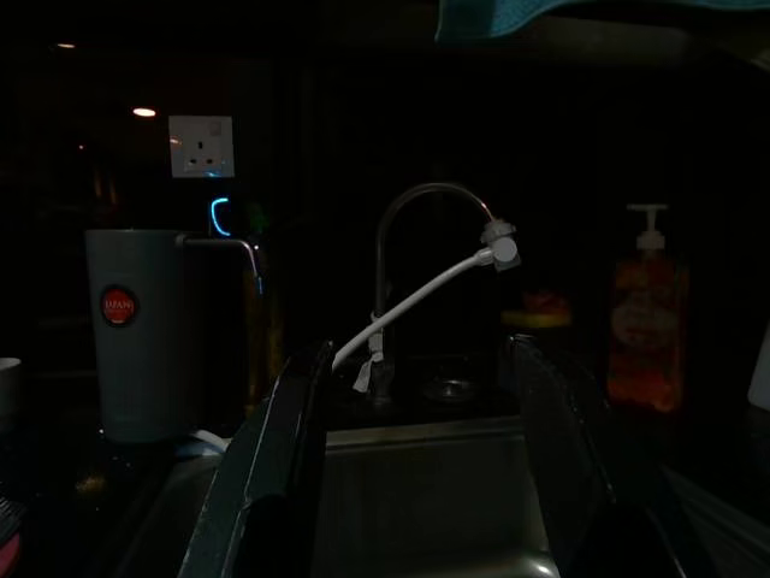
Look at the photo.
depth of the orange pump bottle @ 645,376
Roughly is fine. Answer in a sentence. Measured from the camera, the orange pump bottle @ 645,376 is 639 millimetres away.
will need to grip the wall socket @ 199,139, how wide is it
Roughly is fine. Answer in a sentence. The true width of the wall socket @ 199,139 is 82 millimetres.
how far between the faucet @ 383,367 and the white hose @ 483,258
Roughly is fine. Answer in a sentence. The distance of the faucet @ 383,367 from the white hose @ 483,258 is about 194 millimetres.
What depth would a depth sensor at the camera report for the wall socket @ 199,139? Roughly is fine. Answer in a sentence. From where the picture was taken, the wall socket @ 199,139 is about 666 millimetres away.
